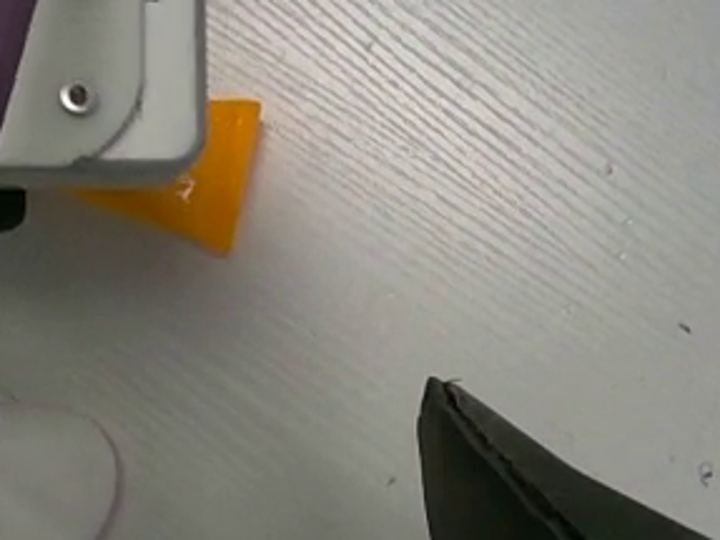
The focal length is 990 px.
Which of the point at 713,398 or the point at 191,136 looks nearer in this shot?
the point at 191,136

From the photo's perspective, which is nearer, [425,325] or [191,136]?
[191,136]

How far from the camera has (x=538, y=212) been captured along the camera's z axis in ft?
1.000

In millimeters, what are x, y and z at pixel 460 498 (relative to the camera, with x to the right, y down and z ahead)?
(13, 29, 127)

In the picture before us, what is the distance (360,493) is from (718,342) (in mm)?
116

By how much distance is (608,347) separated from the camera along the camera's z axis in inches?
11.95

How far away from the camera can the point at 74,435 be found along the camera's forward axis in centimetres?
29.5

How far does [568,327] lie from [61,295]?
0.157 m

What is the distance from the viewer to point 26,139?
0.470 feet

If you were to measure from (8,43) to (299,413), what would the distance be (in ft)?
0.640

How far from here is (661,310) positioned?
0.304 metres

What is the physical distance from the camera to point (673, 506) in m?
0.302

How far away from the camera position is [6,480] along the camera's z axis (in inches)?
11.42

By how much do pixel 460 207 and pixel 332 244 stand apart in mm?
40

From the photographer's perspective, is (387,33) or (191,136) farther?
(387,33)

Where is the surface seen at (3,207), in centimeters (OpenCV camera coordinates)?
(-7.3, -1.3, 19.4)

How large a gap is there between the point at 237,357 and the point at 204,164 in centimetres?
6.1

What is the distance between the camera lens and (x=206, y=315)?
30.5 cm

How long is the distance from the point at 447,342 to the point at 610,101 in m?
0.087

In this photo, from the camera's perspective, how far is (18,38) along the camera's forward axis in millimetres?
127

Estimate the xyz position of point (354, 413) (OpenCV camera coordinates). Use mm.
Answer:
(-2, 44, 304)
